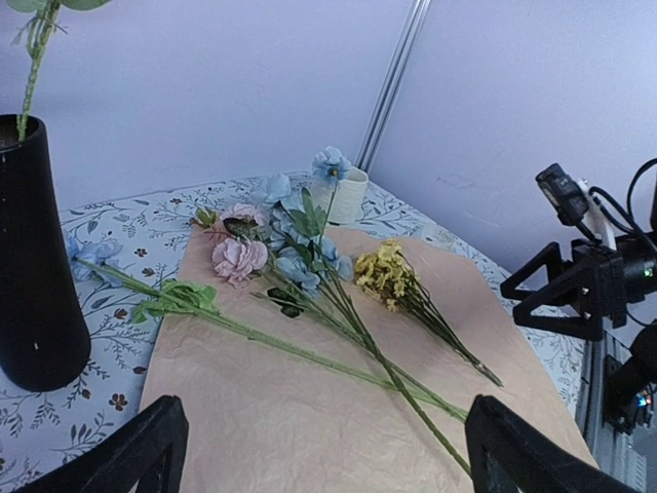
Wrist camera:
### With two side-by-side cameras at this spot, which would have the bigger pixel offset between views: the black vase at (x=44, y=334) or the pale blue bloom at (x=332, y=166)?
The black vase

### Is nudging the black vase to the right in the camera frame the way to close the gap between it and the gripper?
Yes

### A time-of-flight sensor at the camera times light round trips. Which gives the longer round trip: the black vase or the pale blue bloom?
The pale blue bloom

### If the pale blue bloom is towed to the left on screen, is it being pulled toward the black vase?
Yes

